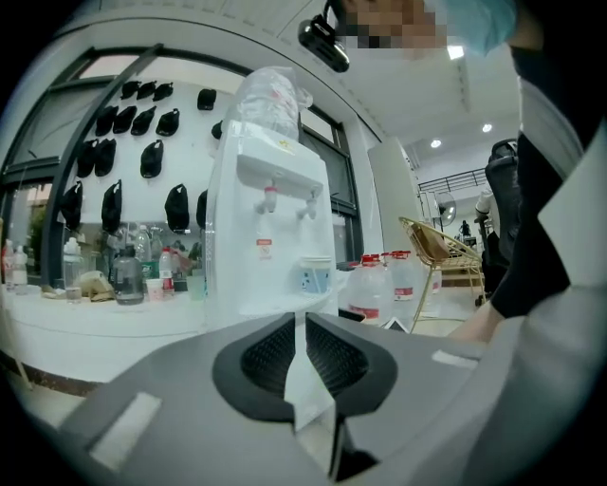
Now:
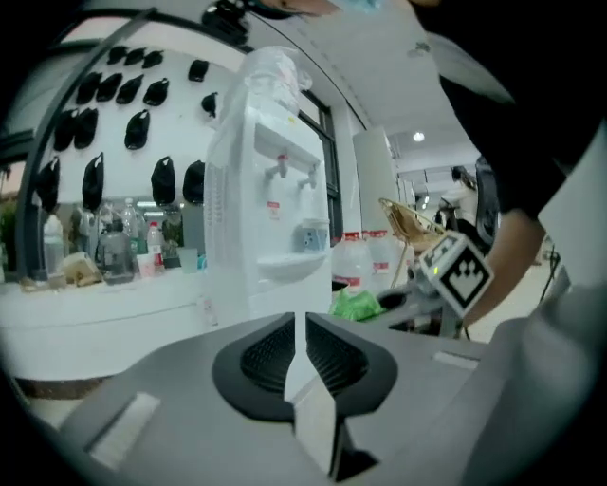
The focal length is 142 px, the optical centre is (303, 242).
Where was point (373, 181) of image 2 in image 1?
[392, 196]
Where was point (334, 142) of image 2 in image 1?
[349, 158]
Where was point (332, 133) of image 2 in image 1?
[346, 149]
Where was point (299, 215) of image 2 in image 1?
[297, 251]
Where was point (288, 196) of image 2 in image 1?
[284, 229]
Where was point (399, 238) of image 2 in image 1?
[423, 261]
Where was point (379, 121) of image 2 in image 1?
[394, 132]
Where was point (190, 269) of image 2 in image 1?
[197, 296]
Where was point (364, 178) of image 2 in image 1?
[383, 194]
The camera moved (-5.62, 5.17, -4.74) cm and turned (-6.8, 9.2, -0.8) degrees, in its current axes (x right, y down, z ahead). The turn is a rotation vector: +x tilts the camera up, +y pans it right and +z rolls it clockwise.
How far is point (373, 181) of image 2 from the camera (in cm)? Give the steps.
In image 1: (392, 196)
Lens distortion: too large to triangulate
Estimated depth ~ 150.2 cm
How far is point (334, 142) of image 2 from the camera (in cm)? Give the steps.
In image 1: (349, 158)
Lens distortion: too large to triangulate
Estimated depth ~ 175.1 cm
